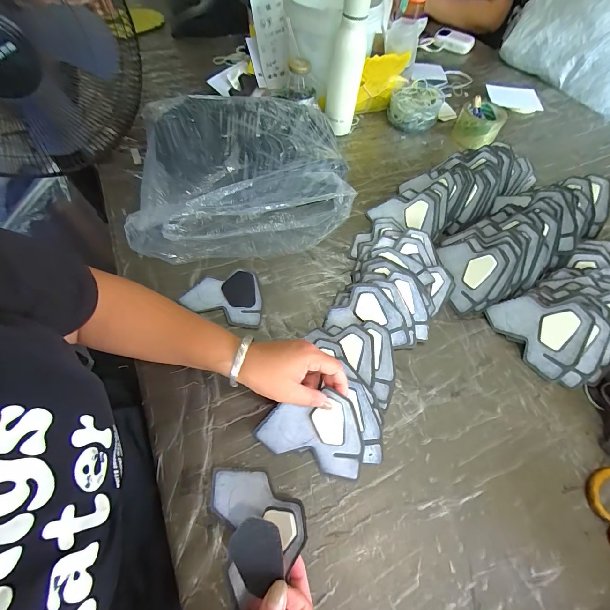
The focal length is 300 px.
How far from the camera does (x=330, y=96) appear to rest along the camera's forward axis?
706 millimetres

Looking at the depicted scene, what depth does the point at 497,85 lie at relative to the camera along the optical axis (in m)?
0.85

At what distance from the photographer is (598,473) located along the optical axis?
36.1 centimetres

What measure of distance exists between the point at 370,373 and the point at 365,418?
0.188ft

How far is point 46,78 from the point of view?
425 millimetres

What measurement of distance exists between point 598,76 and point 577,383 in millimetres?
918

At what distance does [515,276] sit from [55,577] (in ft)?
1.92

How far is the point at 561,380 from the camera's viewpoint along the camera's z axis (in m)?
0.42

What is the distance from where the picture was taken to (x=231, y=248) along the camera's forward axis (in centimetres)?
51.0

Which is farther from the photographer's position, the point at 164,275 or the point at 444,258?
the point at 444,258

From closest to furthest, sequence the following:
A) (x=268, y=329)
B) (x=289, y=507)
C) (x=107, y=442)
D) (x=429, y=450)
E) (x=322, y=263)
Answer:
(x=107, y=442), (x=289, y=507), (x=429, y=450), (x=268, y=329), (x=322, y=263)

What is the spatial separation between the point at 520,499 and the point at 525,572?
0.07 metres

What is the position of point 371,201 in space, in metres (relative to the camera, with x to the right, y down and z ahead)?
(0.133, -0.209, 0.609)

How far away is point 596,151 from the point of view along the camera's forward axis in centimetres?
71.5

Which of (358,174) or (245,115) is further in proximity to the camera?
(358,174)

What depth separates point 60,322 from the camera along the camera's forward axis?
10.84 inches

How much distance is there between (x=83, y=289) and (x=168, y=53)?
31.56 inches

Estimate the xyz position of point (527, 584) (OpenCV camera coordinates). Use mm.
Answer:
(227, 285, 308)

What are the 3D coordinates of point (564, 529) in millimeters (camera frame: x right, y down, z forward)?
(289, 250, 336)

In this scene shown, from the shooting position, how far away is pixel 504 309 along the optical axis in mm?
460

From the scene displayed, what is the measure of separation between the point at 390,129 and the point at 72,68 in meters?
0.65

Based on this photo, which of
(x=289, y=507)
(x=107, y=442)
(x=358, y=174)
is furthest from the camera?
(x=358, y=174)

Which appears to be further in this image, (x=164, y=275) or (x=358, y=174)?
(x=358, y=174)
